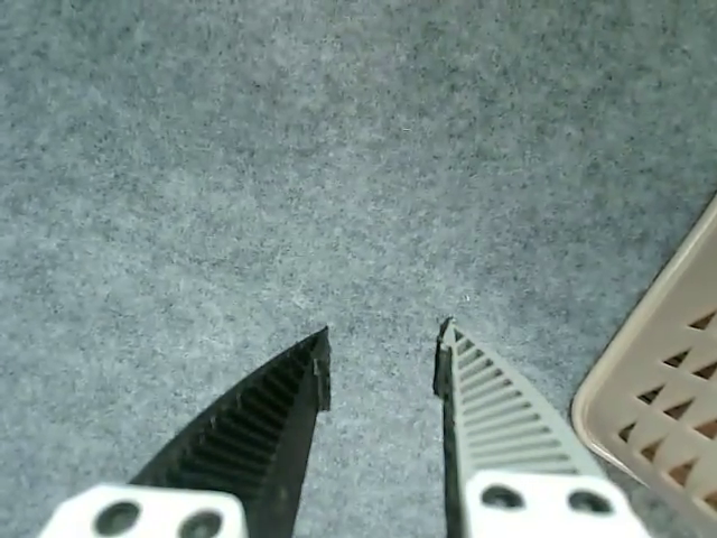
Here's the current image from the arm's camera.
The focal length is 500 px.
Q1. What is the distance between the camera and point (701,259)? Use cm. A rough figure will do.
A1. 19 cm

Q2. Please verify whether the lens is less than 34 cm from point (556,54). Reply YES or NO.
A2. YES

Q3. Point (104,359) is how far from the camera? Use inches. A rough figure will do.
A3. 8 in

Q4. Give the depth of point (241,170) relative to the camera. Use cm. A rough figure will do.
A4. 20 cm

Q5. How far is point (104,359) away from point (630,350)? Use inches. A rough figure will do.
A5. 8 in

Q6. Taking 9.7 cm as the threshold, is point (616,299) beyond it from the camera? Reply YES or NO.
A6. YES

